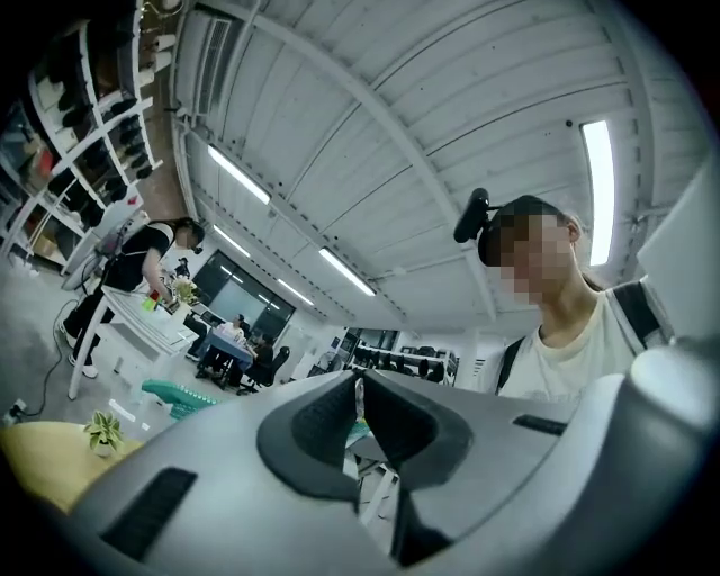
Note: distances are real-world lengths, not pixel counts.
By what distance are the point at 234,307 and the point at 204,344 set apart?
305.4cm

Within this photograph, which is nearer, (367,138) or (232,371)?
(367,138)

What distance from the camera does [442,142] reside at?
112.7 cm

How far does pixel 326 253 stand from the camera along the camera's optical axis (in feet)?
8.282

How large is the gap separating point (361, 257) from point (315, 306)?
3.117 m

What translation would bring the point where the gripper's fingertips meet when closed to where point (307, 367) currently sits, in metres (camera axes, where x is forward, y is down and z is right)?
(4.998, 2.524, -1.672)

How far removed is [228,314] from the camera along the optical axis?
464.7 centimetres

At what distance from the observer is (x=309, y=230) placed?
2708 mm

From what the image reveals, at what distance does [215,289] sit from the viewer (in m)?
4.452

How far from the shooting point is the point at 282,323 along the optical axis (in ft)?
18.543

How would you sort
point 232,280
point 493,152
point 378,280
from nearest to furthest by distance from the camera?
1. point 493,152
2. point 378,280
3. point 232,280

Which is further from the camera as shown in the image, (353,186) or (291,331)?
(291,331)

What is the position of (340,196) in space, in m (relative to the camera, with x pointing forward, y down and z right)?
(2.071, -1.206, -0.246)

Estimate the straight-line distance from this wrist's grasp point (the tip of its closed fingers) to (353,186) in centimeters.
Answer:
217.8

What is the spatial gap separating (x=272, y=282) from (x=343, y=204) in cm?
422.4

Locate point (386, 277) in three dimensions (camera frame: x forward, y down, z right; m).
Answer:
(3.148, -0.200, 0.511)

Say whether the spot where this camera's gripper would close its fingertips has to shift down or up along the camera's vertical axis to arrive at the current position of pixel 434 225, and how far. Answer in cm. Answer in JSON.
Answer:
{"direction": "up", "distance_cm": 80.0}

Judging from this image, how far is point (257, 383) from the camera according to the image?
264.8cm

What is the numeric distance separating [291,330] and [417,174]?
17.462 ft

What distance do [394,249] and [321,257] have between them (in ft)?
5.397

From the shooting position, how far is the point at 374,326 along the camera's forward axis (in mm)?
5186

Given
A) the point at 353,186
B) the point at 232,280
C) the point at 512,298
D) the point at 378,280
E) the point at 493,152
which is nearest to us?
the point at 493,152

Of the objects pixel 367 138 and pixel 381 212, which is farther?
pixel 381 212

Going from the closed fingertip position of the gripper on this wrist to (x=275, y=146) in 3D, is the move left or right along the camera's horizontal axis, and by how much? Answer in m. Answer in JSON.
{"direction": "left", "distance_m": 1.103}

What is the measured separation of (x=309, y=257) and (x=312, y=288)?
146.7 cm

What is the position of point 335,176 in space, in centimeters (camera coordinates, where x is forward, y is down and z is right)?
(184.2, -136.2, -28.2)

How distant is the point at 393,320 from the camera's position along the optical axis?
4545 mm
